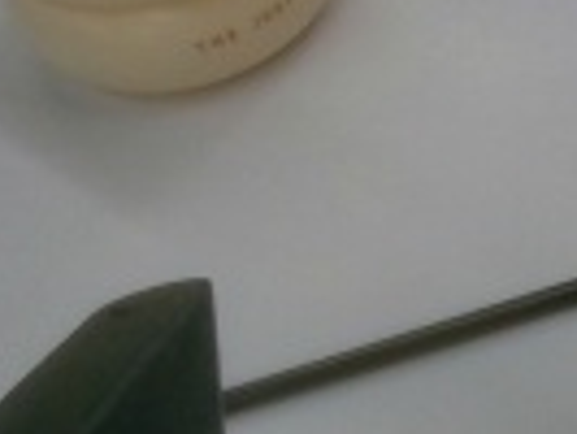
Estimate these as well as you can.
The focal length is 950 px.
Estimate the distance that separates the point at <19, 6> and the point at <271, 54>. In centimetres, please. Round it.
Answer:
Close to 7 centimetres.
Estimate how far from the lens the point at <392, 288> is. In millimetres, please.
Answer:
The point at <392, 288> sits about 233 millimetres away.
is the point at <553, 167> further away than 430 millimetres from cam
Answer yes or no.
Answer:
No.
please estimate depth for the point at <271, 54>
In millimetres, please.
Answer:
The camera is 286 millimetres from the point at <271, 54>.
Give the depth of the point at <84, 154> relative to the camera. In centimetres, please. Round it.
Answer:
It's 29 centimetres away.
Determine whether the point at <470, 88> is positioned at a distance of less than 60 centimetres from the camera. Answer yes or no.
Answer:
Yes.
